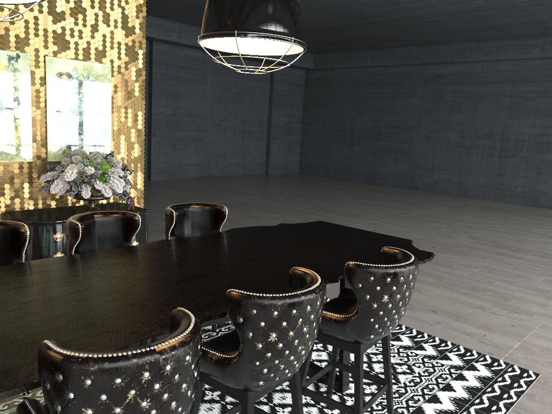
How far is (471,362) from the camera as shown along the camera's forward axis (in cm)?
372

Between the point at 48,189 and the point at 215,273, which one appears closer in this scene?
the point at 215,273

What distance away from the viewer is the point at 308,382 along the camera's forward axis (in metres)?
2.74

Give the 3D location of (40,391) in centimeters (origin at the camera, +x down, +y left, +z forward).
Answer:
(119, 148, 301)

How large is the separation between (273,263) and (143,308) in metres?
0.96

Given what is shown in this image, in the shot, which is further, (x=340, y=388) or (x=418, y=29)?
(x=418, y=29)

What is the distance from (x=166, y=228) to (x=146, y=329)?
5.55 ft

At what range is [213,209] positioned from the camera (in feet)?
12.4

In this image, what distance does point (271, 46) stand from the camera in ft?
9.77

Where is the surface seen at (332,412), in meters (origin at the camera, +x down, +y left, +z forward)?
(1.30, -0.35, 2.97)

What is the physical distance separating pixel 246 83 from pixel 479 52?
7.12m

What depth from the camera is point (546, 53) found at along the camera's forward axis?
1201cm

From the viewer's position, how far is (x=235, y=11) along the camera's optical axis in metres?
2.44

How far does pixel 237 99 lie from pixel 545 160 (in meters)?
9.16

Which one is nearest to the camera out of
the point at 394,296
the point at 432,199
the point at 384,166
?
the point at 394,296

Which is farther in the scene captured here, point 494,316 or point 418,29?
point 418,29

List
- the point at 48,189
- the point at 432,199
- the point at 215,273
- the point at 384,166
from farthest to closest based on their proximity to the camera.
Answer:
the point at 384,166
the point at 432,199
the point at 48,189
the point at 215,273

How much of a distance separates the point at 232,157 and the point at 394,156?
5.28 metres

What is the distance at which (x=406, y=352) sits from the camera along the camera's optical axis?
12.6 feet

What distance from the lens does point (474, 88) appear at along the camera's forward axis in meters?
13.5

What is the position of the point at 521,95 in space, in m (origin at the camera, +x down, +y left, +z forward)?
(-2.83, -6.49, 12.64)

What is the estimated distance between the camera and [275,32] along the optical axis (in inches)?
97.3

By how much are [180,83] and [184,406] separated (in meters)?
13.2
